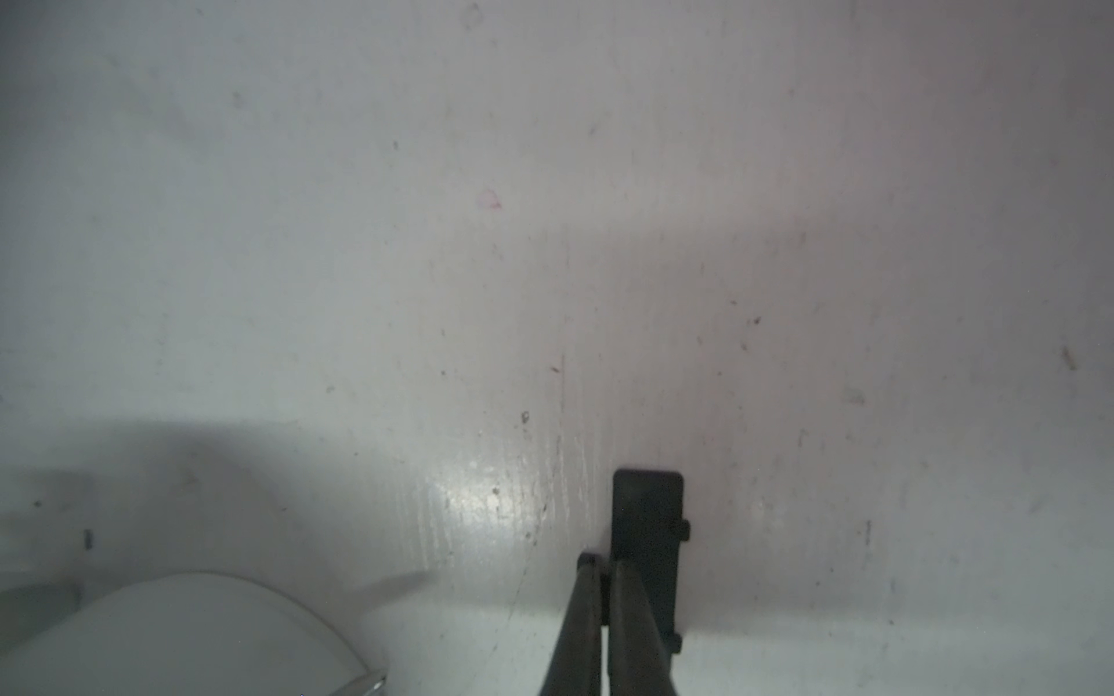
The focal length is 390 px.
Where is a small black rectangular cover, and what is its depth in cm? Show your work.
Pixel: (648, 511)
Edges: (609, 559), (678, 563)
Span in pixels = √((678 − 609)² + (563 − 559)²) = 69 px
True span ≈ 1.6 cm
Distance from the camera = focal length × true span ÷ span in pixels = 390 × 1.6 ÷ 69 = 9.0 cm
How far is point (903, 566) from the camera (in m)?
0.09
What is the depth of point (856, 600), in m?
0.09
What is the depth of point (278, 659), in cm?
9.4
